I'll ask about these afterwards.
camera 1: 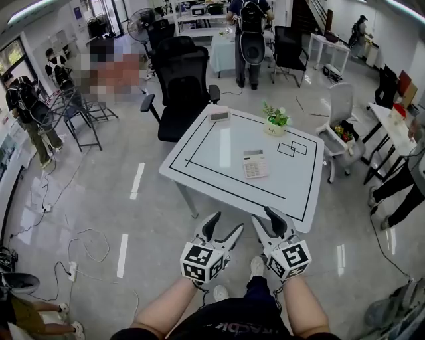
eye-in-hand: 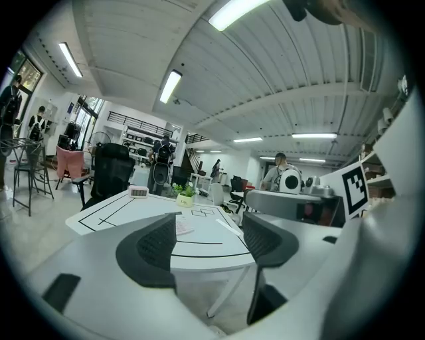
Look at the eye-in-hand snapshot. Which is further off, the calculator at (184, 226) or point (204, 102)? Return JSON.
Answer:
{"result": "point (204, 102)"}
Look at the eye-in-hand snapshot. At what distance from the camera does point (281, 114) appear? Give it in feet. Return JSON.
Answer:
{"result_ft": 7.2}
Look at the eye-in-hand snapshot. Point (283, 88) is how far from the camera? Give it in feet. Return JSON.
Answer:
{"result_ft": 4.6}
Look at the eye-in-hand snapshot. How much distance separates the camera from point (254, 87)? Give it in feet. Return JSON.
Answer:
{"result_ft": 5.4}
